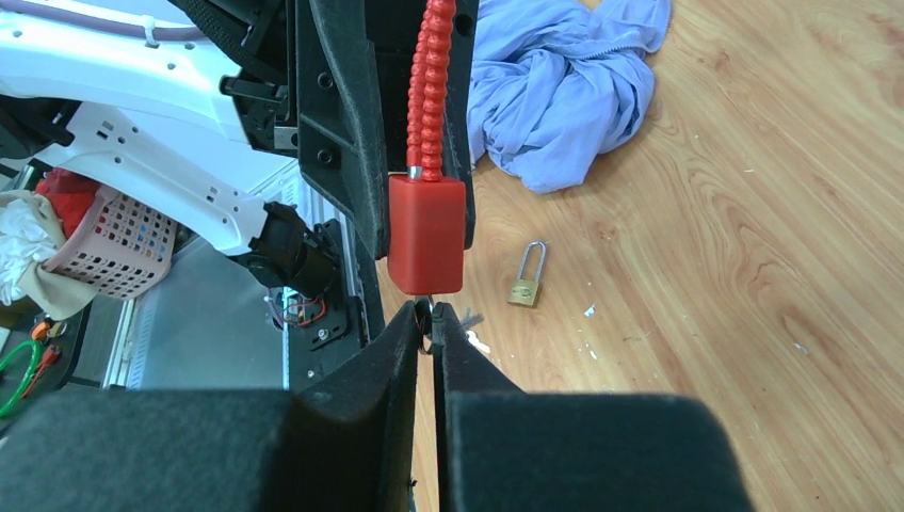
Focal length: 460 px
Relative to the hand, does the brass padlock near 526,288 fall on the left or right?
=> right
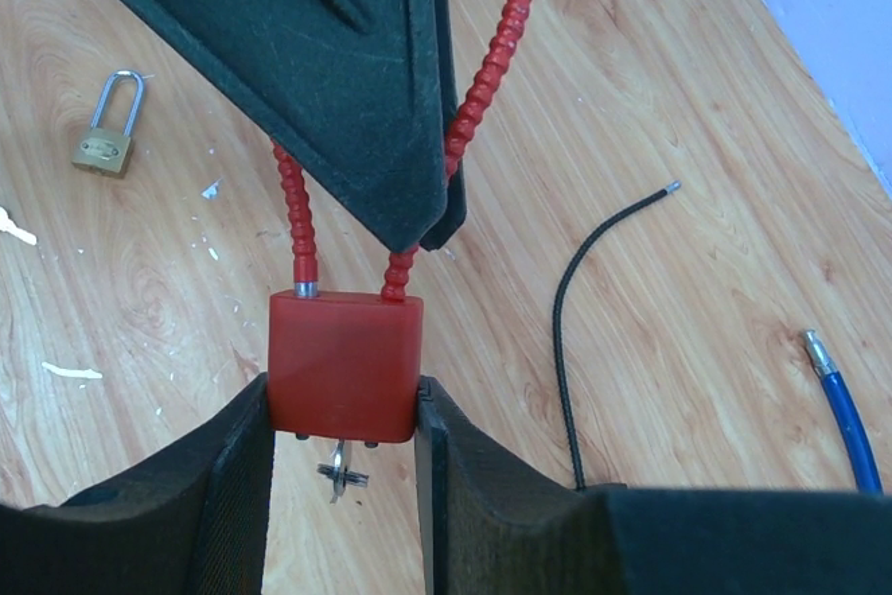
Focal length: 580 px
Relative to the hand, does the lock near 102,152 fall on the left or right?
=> left
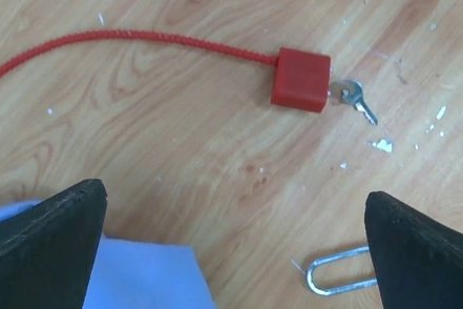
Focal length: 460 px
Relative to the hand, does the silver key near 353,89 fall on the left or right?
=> right
